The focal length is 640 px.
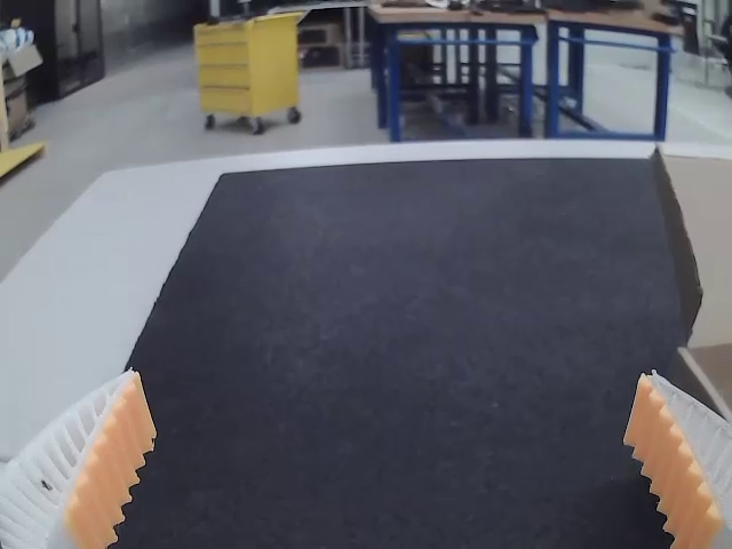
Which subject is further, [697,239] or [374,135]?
[374,135]

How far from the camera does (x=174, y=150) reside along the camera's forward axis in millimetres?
4185

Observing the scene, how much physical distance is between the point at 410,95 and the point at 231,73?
137.5 centimetres

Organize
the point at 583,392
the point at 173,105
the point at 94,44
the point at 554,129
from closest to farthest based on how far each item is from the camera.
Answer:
1. the point at 583,392
2. the point at 554,129
3. the point at 173,105
4. the point at 94,44

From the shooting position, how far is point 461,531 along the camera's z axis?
0.329 metres

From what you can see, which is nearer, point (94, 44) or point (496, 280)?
point (496, 280)

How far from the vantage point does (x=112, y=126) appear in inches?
202.90

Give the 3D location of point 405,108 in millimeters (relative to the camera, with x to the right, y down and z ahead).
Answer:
(84, -1347, 4637)

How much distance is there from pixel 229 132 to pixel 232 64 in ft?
1.752

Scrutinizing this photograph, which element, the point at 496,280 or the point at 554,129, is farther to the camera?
the point at 554,129

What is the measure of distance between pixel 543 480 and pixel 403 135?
371.6 centimetres

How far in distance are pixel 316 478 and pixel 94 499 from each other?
0.286 m

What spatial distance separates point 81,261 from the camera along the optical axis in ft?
2.233

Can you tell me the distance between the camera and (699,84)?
21.367ft

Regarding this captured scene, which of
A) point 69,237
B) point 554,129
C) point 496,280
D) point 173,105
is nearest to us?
point 496,280

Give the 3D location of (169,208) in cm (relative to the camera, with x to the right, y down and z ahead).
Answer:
(-31.1, -10.7, 82.2)

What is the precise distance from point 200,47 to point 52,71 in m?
3.568

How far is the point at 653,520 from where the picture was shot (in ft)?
1.051

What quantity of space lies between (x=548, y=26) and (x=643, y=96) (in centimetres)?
285.8

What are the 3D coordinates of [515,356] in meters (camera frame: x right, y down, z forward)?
(0.094, 0.055, 0.483)

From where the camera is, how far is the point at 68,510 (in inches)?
3.37

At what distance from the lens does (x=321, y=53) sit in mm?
7044

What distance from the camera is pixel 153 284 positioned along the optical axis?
62.0cm
